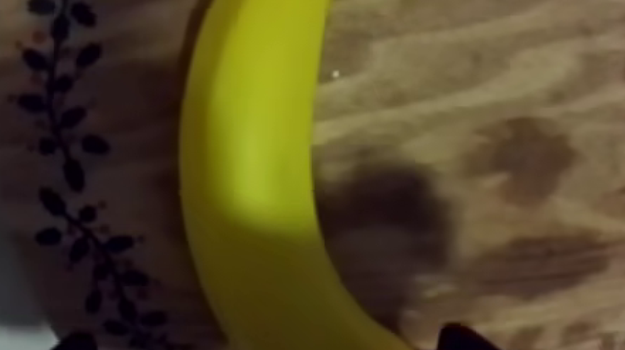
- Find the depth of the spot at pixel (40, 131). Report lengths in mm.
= 139
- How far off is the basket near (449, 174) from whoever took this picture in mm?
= Not in frame
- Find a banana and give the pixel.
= (261, 173)
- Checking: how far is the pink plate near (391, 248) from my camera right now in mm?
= Not visible
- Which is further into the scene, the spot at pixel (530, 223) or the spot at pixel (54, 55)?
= spot at pixel (530, 223)
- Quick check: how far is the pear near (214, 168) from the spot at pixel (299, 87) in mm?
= Pear not visible
